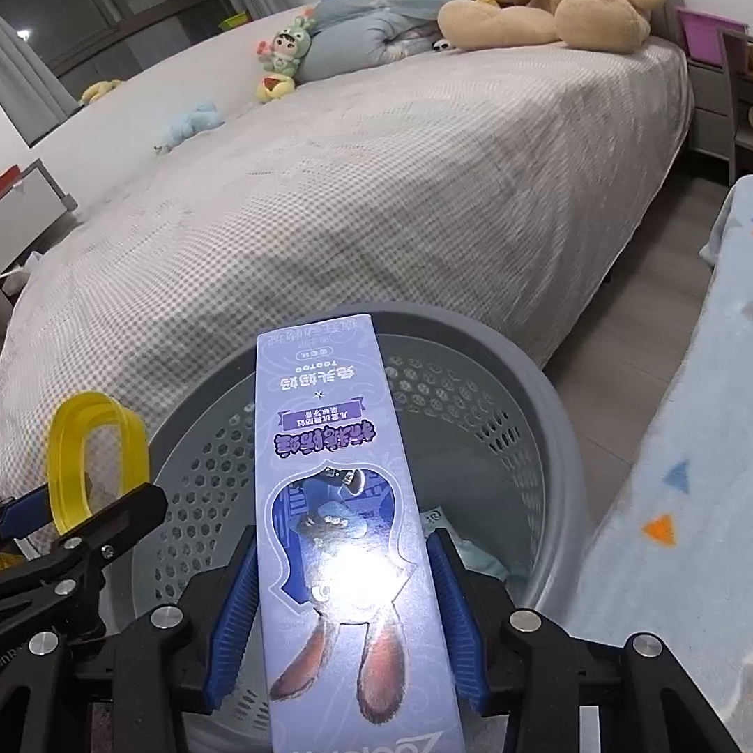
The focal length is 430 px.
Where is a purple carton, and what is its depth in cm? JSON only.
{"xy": [363, 707], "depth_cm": 7.9}
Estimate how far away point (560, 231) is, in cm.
48.4
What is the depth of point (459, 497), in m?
0.353
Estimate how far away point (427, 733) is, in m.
0.074
